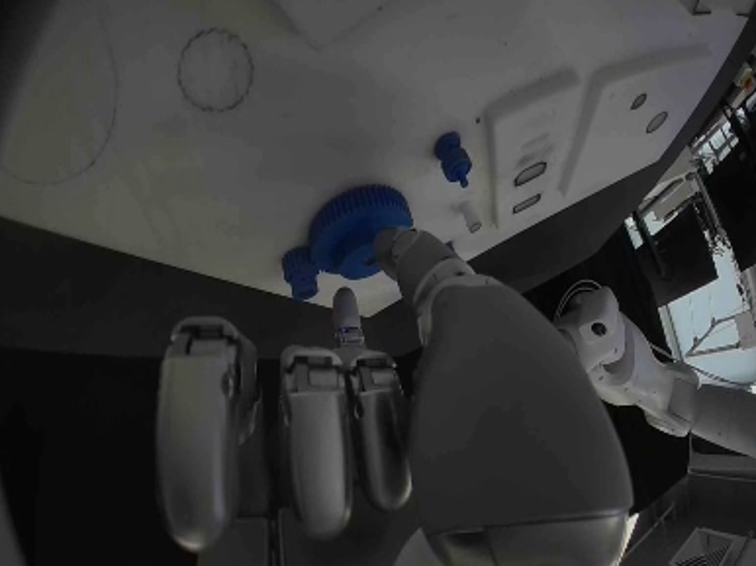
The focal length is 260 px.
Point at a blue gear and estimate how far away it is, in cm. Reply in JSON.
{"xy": [341, 235], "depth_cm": 12.9}
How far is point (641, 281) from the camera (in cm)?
114.5
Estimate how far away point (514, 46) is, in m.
0.078
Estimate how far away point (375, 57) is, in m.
0.070
